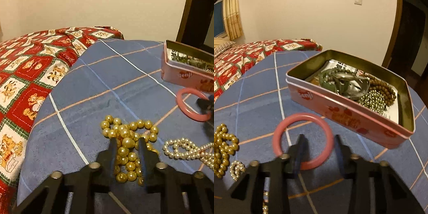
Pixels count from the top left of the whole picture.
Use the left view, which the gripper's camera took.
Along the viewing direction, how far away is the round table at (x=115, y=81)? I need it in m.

roughly 0.22 m

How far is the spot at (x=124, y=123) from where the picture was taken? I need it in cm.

roughly 16 cm

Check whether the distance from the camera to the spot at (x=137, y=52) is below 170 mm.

no

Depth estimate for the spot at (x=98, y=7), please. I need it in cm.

roughly 108 cm

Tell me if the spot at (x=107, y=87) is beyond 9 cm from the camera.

yes

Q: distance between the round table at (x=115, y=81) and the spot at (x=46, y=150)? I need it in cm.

roughly 15 cm

